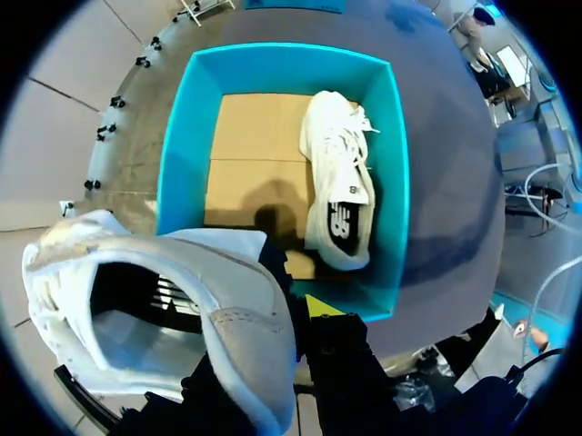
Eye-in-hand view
**Question:** Could you estimate how far the spot at pixel (188, 144) is from the camera in mm? Number only.
**Answer:** 235

**Question:** Which is farther out, the spot at pixel (419, 133) or the spot at pixel (383, 281)?
**Answer:** spot at pixel (419, 133)

**Question:** Depth estimate for the spot at pixel (143, 165), please. Measure in mm. Number only.
**Answer:** 732

**Question:** Can you tell how far the spot at pixel (137, 172) is from the camera in mm? Number only.
**Answer:** 730

**Question:** Could you check if the spot at pixel (371, 347) is closer to the camera than 200 millimetres? Return a boolean.
**Answer:** False

**Question:** What's the range from the camera to the spot at pixel (432, 96) in mm? Number only.
**Answer:** 328

**Question:** Measure how far the spot at pixel (371, 347) and the spot at pixel (419, 133) are from each other. Measure in mm. Number only.
**Answer:** 516

